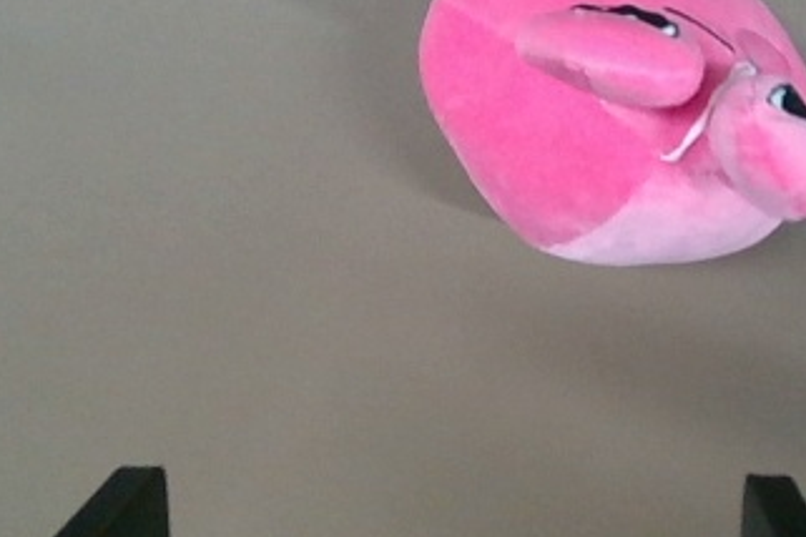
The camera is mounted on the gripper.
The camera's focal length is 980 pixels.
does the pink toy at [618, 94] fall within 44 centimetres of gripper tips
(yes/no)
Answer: Yes.
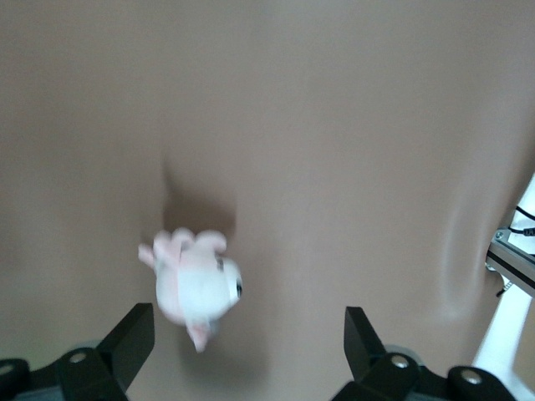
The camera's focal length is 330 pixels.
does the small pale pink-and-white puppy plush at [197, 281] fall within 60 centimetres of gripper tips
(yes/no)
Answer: Yes.
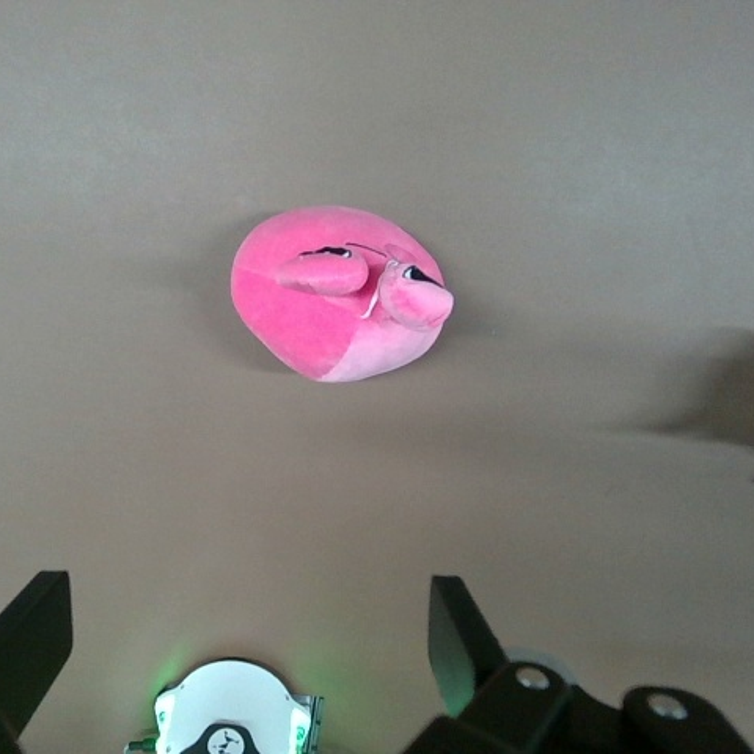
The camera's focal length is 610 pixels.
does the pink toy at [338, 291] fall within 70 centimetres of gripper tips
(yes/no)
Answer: Yes.
